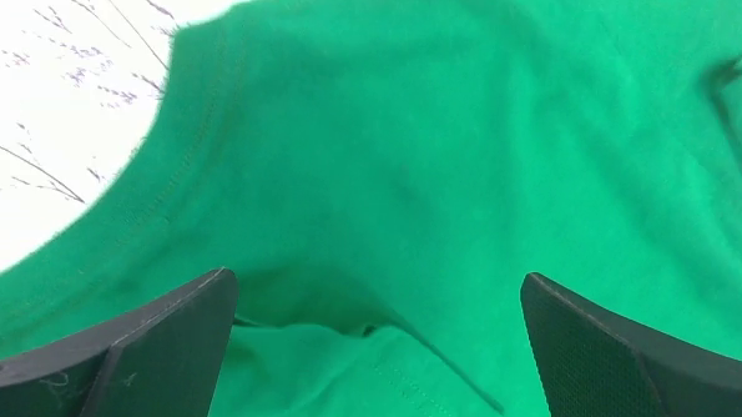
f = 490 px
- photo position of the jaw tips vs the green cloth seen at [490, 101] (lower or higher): lower
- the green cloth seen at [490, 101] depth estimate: 8 inches
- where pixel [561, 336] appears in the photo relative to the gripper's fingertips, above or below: below
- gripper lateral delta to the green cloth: 2 inches right
